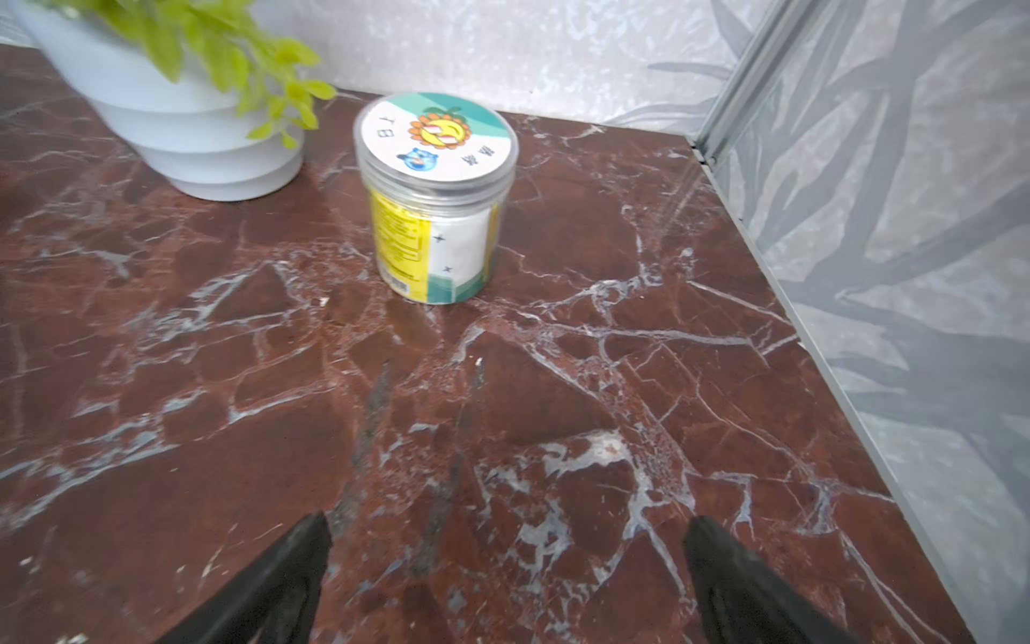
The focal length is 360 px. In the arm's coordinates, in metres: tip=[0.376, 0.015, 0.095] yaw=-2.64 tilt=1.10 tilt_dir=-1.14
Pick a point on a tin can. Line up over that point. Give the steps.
Tin can: pixel (438, 148)
Where the gripper would land: (472, 565)
Error right in the image ≈ -0.030 m
Error up in the image ≈ 0.158 m
Image right, in the arm's axes = (cos(yaw), sin(yaw)) = (cos(-2.64), sin(-2.64)) = (-0.877, -0.481)
Image up, in the arm's axes = (-sin(yaw), cos(yaw)) = (0.481, -0.877)
Move = error right × image right + error up × image up = -0.030 × (-0.877, -0.481) + 0.158 × (0.481, -0.877) = (0.102, -0.124) m
Goal = tip + move = (0.376, 0.015) + (0.102, -0.124) = (0.478, -0.109) m
Length of the move = √(0.102² + (-0.124)²) = 0.161 m
Lined up to begin with (within 0.02 m)? 0.161 ≥ 0.02, so no
